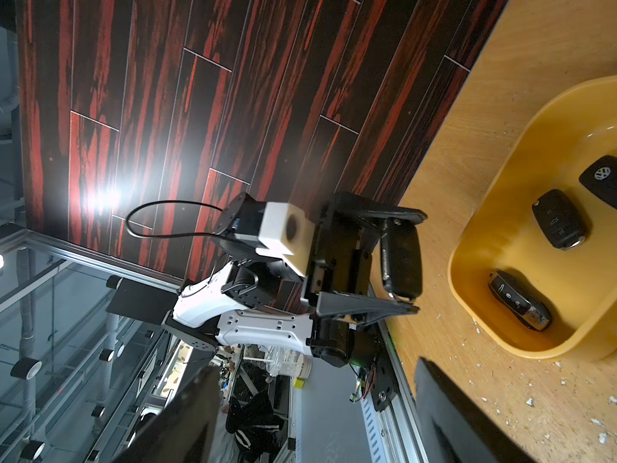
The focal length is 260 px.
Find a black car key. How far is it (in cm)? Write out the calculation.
Pixel: (554, 211)
Edge pixels: (544, 194), (574, 245)
Size in pixels = √((574 − 544)² + (245 − 194)²) = 59 px
Physical size ≈ 6.3 cm
Distance from the camera = focal length × physical size / size in pixels = 260 × 6.3 / 59 = 27.8 cm
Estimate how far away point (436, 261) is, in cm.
46.8
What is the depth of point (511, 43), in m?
0.47
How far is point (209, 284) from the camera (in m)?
0.41
